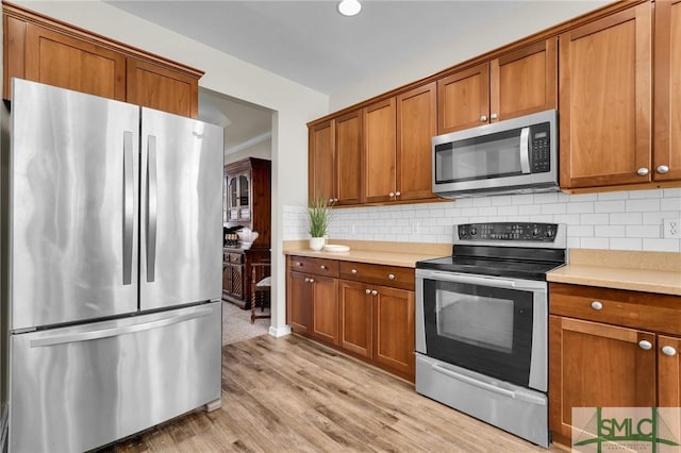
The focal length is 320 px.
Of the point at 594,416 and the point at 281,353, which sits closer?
the point at 594,416

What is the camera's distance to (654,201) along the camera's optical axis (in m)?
1.88

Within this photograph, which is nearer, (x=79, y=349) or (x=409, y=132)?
(x=79, y=349)

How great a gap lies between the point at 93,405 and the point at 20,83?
1553mm

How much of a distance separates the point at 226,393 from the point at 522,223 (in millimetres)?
2458

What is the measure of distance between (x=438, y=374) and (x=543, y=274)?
95 centimetres

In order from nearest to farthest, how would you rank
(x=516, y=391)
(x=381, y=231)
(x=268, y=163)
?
(x=516, y=391)
(x=381, y=231)
(x=268, y=163)

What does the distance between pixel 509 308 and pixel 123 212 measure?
2196 millimetres

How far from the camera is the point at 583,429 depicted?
1.62 meters

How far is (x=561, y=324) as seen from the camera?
5.50ft

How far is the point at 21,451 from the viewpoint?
1.46 m

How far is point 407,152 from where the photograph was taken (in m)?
2.82

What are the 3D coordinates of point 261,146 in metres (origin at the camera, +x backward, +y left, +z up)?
(-5.92, 1.46, 1.48)

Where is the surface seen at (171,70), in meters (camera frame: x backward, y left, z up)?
(-2.33, 1.22, 1.13)

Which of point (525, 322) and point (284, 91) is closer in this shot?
point (525, 322)

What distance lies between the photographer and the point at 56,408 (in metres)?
1.51

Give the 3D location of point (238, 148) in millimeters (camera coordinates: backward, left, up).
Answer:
(-6422, 2035, 1566)

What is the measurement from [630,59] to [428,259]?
1.62 metres

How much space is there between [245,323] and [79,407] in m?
2.46

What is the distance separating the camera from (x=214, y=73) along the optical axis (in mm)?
2979

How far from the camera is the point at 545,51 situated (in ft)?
6.63

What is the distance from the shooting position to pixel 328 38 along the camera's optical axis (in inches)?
110

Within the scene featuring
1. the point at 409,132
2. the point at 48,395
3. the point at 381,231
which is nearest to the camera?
the point at 48,395
